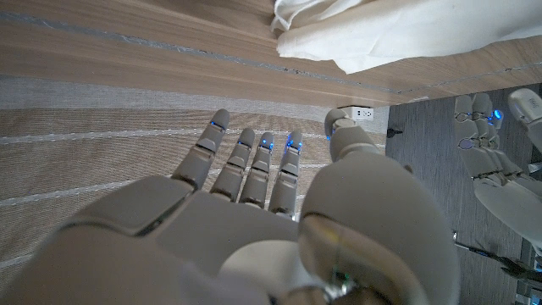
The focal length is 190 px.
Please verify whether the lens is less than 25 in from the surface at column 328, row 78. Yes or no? yes
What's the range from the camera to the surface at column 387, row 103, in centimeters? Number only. 74.5
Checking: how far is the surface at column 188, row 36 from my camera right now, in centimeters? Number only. 23.3
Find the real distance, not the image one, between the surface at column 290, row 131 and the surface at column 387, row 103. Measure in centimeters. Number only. 40.8
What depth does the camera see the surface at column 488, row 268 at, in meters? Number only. 1.353
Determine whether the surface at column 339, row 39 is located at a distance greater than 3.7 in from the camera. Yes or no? yes
